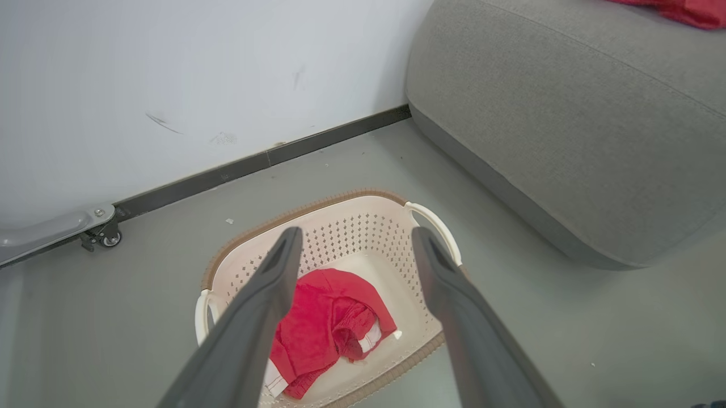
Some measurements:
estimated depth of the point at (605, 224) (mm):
370
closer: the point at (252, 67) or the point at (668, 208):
point at (668, 208)
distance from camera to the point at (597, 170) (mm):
352
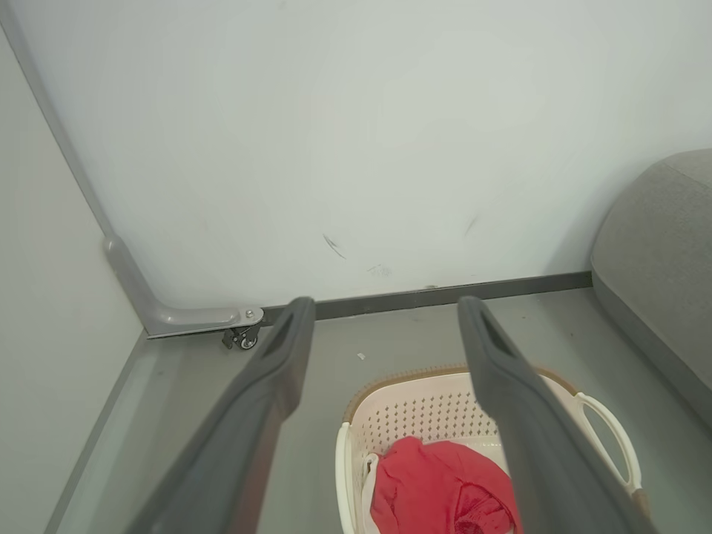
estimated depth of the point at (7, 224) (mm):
416
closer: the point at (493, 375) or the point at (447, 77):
point at (493, 375)
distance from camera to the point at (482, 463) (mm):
458
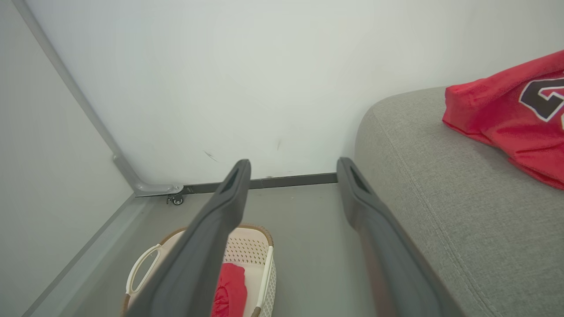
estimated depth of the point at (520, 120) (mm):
220
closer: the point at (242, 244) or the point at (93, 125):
point at (242, 244)
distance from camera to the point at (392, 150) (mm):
353
